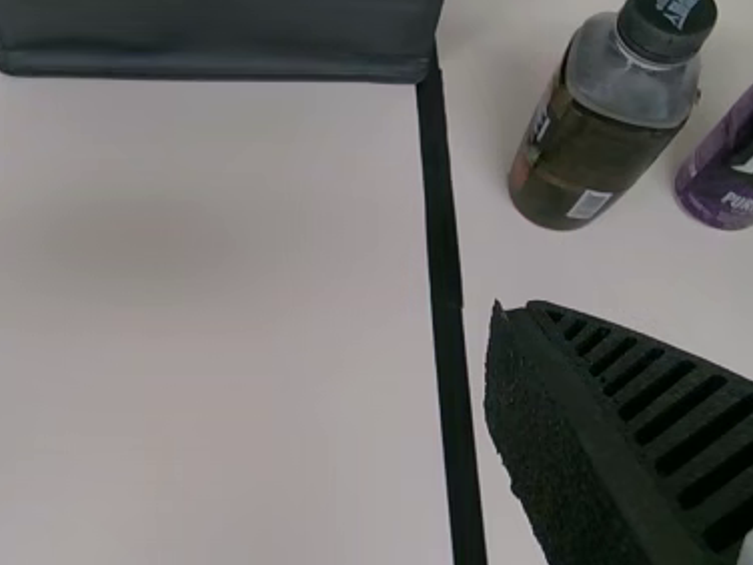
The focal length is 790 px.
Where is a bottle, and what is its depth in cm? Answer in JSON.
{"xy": [617, 101], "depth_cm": 38.4}
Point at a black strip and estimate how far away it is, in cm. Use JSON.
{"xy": [457, 401], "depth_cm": 44.8}
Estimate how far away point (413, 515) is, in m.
0.421
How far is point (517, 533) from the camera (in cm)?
41.7
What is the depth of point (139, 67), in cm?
53.3
